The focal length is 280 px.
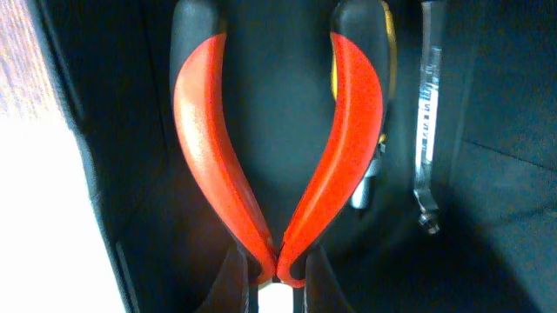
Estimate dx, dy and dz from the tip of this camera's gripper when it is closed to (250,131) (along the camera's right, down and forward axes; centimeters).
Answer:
(-1.4, -4.8, 6.3)

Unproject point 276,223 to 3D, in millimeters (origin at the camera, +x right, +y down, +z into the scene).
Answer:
(0, 42, 177)

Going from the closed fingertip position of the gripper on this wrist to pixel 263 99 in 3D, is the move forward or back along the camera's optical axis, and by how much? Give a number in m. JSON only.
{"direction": "forward", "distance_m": 0.058}

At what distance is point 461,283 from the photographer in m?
0.156

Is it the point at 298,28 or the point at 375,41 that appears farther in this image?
the point at 298,28

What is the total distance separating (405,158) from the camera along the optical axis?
0.176 meters

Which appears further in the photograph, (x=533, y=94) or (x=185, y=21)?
(x=533, y=94)

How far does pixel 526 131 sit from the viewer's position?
13.3 centimetres

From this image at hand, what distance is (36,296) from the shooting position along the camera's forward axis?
0.569 feet

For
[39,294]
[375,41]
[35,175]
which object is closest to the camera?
[375,41]

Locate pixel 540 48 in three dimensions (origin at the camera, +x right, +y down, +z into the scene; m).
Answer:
(0.117, -0.047, 0.124)

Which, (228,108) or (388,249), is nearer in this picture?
(228,108)

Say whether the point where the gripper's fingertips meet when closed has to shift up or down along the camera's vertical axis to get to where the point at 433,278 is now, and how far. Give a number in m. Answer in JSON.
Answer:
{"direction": "down", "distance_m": 0.037}

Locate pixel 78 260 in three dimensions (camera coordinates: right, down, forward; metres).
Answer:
(-0.120, 0.064, 0.170)

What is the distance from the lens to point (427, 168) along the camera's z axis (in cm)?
17.4

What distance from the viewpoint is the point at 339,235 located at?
18.6 centimetres

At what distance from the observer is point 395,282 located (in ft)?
0.554

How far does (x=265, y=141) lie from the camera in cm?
16.1

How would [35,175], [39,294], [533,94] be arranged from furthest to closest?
[39,294], [35,175], [533,94]

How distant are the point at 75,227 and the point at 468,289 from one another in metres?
0.224

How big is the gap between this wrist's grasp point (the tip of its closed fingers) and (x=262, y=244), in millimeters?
18

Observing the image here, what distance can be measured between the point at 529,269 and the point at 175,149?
0.187 meters

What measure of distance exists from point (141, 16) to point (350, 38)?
0.345 ft

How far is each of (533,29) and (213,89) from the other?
0.148 meters

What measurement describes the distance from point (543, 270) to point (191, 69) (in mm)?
175

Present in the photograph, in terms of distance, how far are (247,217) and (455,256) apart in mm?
159

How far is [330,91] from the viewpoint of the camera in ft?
0.514
